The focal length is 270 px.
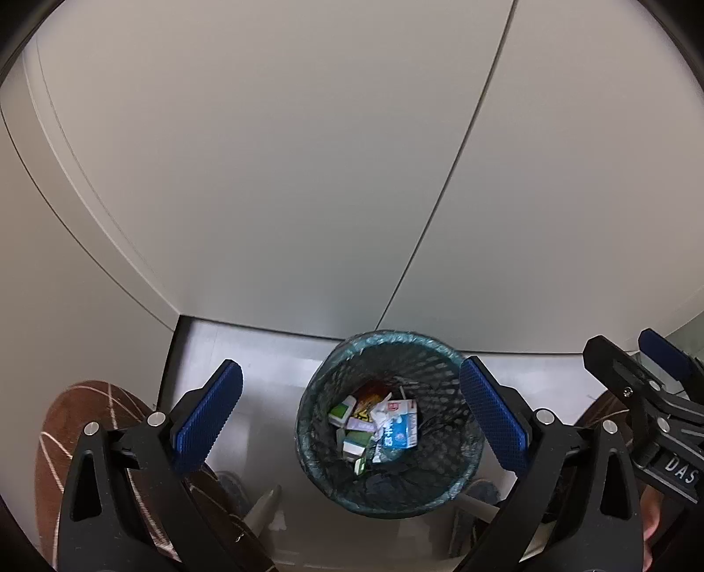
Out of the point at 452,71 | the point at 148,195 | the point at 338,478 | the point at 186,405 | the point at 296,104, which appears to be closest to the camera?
the point at 186,405

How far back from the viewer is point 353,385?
1.667 feet

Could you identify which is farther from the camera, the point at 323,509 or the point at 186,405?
the point at 323,509

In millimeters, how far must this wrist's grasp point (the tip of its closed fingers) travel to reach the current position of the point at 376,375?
412

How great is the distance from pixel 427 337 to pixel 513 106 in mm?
339

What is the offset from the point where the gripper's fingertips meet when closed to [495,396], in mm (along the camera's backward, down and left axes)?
(52, 2, -50)

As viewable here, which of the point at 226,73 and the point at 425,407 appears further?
the point at 425,407

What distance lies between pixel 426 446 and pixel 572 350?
0.481 metres

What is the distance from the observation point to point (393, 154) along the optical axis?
0.177 metres

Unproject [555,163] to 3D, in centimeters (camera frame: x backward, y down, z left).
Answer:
(-14.7, -9.7, -15.8)

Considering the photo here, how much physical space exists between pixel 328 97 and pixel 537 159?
156 mm

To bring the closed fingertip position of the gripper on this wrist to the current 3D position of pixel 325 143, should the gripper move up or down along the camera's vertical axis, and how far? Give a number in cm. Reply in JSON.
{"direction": "up", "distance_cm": 14.0}

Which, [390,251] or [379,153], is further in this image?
[390,251]

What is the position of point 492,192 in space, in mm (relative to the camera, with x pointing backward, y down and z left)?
(-189, -79, -117)

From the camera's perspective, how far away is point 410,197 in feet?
0.694

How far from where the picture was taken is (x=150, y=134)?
153 millimetres

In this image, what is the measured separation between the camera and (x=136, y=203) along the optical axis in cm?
22.7

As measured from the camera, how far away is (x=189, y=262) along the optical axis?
33.6 centimetres

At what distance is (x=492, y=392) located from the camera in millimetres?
81

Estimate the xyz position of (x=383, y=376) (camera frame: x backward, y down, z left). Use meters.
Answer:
(-0.520, 0.175, -0.068)

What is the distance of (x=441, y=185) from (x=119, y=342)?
0.512 metres

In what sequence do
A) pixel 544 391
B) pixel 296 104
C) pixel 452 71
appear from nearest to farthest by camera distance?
pixel 452 71 < pixel 296 104 < pixel 544 391

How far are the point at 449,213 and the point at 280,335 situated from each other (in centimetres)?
52.2

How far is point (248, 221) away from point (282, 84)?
0.500ft

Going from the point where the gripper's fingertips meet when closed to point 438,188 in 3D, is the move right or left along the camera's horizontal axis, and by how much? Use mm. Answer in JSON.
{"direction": "right", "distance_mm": 71}

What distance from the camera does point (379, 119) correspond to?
0.499 ft

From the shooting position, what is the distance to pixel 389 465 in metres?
0.472
